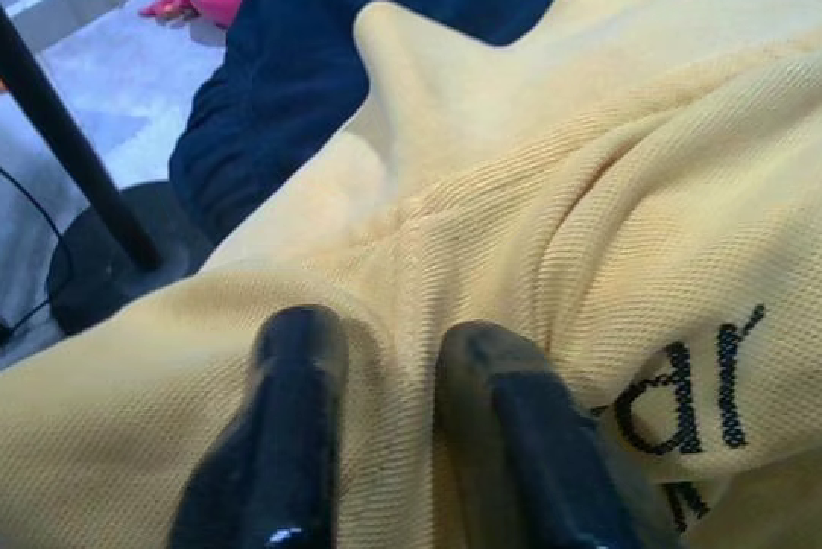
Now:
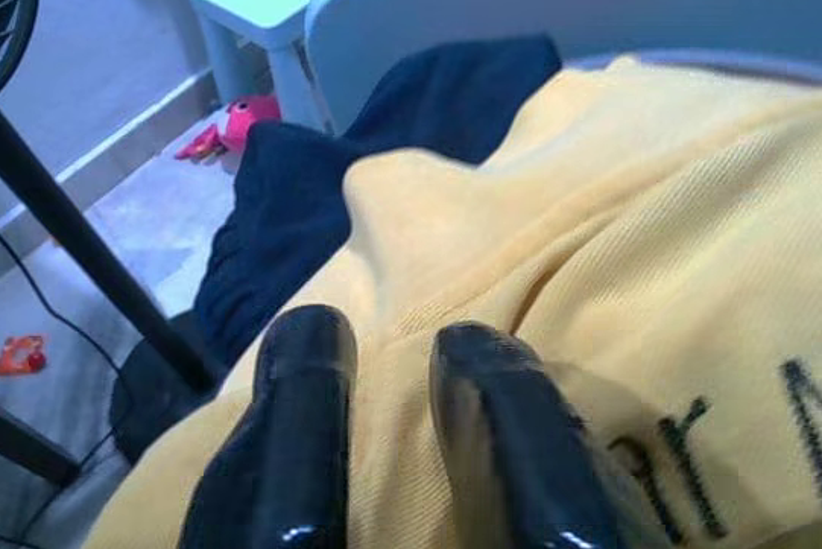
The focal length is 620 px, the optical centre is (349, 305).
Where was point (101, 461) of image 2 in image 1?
[33, 328]
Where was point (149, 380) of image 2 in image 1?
[92, 251]
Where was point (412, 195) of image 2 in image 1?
[452, 63]
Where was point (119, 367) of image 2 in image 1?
[61, 233]
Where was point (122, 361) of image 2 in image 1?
[65, 227]
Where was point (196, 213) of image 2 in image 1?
[158, 80]
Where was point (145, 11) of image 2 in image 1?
out of view
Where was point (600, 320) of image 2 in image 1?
[678, 226]
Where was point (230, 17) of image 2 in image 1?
out of view
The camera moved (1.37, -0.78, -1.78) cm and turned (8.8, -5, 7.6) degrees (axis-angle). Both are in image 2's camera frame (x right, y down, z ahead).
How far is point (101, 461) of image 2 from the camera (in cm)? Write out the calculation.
Match in image 1: (33, 328)
Lens distortion: small
Corrected for the turn = (33, 328) rotated by (-8.8, 5, -7.6) degrees = (104, 459)
Disparity in x = 104 − 101 = 3 px, too small to triangulate
Depth ≈ 93.0 cm
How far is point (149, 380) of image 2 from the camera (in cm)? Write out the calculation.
Match in image 1: (92, 251)
Lens distortion: small
Corrected for the turn = (92, 251) rotated by (-8.8, 5, -7.6) degrees = (154, 376)
Disparity in x = 154 − 149 = 5 px, too small to triangulate
Depth ≈ 96.5 cm
